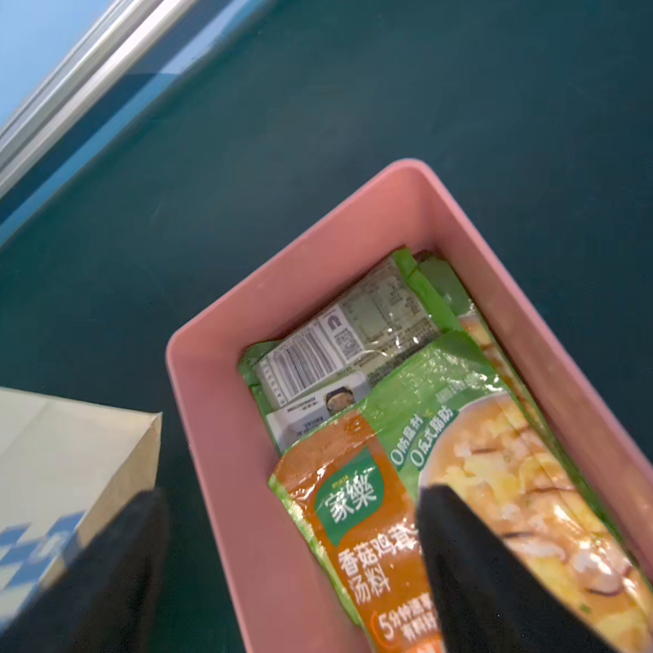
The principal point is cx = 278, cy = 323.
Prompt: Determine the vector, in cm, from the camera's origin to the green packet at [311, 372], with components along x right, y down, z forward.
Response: (1.7, 3.2, 21.8)

